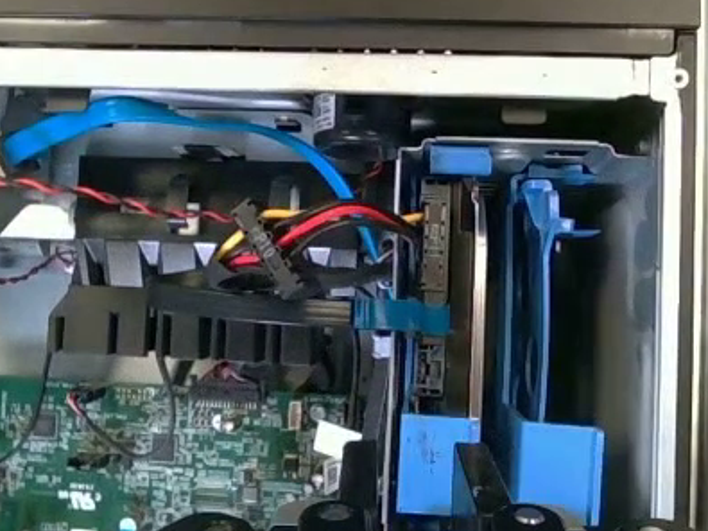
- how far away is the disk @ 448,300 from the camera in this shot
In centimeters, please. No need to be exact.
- That's 20 centimeters.
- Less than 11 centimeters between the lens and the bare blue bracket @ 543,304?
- No
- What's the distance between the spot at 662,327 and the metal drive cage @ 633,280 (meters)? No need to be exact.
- Somewhere around 0.04 meters.
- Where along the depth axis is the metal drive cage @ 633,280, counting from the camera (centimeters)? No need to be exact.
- 21 centimeters.
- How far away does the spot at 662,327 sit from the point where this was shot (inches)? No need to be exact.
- Close to 7 inches.
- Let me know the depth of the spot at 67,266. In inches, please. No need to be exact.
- Roughly 13 inches.
